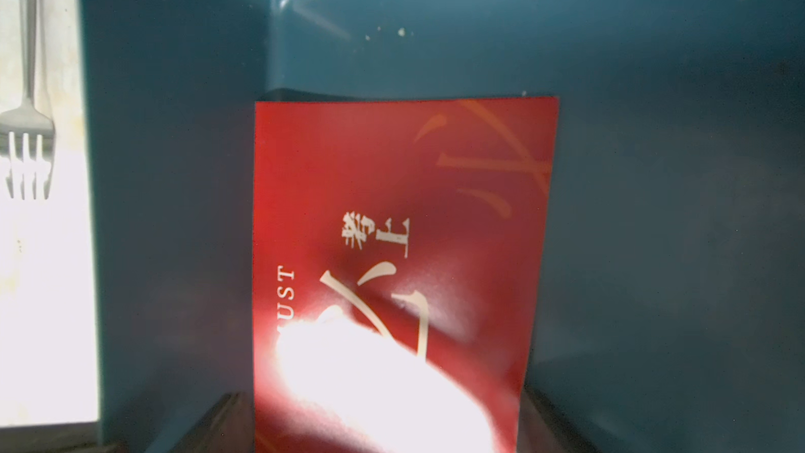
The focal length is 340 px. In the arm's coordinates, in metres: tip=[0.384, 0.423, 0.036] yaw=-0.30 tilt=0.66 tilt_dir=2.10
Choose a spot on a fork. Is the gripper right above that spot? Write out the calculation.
Fork: at (25, 128)
Where the gripper would land: (400, 384)
Error right in the picture ≈ -0.290 m
Error up in the picture ≈ 0.092 m
Picture right, in the arm's axes = (cos(yaw), sin(yaw)) = (cos(-0.30), sin(-0.30)) = (0.955, -0.296)
Picture up, in the arm's axes = (-sin(yaw), cos(yaw)) = (0.296, 0.955)
Move = error right × picture right + error up × picture up = -0.290 × (0.955, -0.296) + 0.092 × (0.296, 0.955) = (-0.250, 0.174) m
New position = tip + move = (0.384, 0.423) + (-0.250, 0.174) = (0.134, 0.597) m
Distance to move = √((-0.250)² + 0.174²) = 0.305 m
Lined up (within 0.02 m)? 0.305 ≥ 0.02, so no
